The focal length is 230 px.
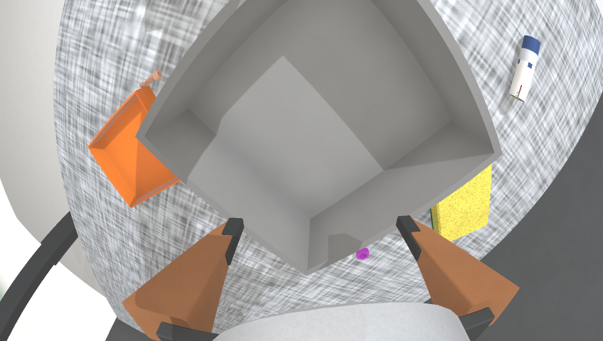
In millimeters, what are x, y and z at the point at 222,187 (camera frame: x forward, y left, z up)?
(183, 64, -14)

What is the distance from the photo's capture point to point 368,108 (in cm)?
19.6

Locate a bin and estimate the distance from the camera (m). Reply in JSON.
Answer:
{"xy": [322, 121], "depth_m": 0.205}

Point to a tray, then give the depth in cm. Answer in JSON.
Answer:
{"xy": [129, 153], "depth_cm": 23.6}

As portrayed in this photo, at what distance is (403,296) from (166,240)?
42.2 cm

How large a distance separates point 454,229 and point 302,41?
253 mm

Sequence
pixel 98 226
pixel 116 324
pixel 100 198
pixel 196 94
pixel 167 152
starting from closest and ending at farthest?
pixel 167 152 → pixel 196 94 → pixel 100 198 → pixel 98 226 → pixel 116 324

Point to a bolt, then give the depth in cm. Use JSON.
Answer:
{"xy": [151, 79], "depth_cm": 18.5}

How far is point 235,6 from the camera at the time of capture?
0.100 meters

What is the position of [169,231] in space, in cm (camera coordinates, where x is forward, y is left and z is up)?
(30.4, 19.8, -9.1)

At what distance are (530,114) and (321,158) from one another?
264mm

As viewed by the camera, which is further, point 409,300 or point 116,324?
point 116,324

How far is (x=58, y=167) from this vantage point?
1.211 meters

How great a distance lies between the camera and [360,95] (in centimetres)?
19.0

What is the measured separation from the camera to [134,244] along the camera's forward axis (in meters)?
0.337

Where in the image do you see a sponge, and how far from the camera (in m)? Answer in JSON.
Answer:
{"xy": [463, 208], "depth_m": 0.209}

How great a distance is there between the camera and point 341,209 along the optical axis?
23.2 cm

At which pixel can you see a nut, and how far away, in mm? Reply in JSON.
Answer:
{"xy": [363, 253], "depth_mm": 294}

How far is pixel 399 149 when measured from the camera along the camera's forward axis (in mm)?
213

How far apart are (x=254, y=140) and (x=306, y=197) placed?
0.083m

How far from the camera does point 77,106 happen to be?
0.207 metres

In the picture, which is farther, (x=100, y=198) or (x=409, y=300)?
(x=409, y=300)

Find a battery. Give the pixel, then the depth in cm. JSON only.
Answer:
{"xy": [525, 68], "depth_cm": 14.0}
